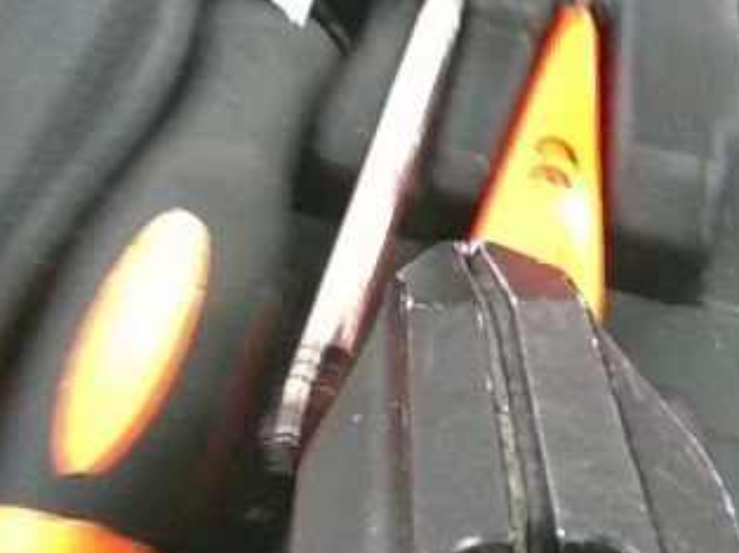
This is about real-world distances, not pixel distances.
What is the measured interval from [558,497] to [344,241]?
0.06m

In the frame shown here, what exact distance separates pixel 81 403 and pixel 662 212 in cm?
7.6

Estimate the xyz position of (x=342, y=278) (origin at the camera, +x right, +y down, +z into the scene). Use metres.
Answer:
(-0.003, 0.000, 0.112)

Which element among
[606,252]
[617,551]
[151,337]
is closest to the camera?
[617,551]

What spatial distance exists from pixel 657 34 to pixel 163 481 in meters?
0.09

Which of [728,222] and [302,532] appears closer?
[302,532]

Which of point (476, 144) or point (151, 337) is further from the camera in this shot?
point (476, 144)

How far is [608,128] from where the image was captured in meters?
0.13

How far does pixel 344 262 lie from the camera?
113mm

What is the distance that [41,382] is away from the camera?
101 mm

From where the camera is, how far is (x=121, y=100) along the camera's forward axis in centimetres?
12.2

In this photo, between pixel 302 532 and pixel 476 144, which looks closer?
pixel 302 532

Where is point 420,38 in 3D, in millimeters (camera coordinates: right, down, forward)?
(7, -34, 132)

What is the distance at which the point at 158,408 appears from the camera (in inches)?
3.84

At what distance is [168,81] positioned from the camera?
0.13 m

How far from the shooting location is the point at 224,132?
120mm

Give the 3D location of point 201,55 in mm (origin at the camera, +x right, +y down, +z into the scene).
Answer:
(-23, -31, 128)

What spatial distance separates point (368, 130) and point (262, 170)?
1.8cm

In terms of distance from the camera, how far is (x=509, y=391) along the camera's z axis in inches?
2.85

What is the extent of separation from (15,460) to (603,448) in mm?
62

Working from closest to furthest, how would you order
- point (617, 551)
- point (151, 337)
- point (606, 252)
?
point (617, 551), point (151, 337), point (606, 252)

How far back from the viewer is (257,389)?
0.10 metres
